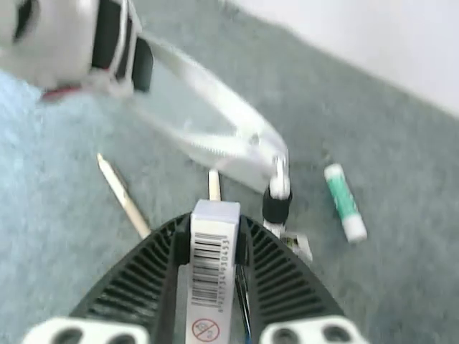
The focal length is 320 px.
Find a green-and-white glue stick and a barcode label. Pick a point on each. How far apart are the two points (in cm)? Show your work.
Green-and-white glue stick: at (351, 218), depth ≈ 32.9 cm
Barcode label: at (208, 249), depth ≈ 11.9 cm
Offset across the image ≈ 12.9 cm
Depth offset = 32.9 - 11.9 = 21.0 cm
Distance = √(offset across the image² + depth offset²) = √(12.9² + 21.0²) = 24.6 cm
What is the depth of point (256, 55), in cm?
48.1
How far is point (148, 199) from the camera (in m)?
0.364
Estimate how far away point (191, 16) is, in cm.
53.3
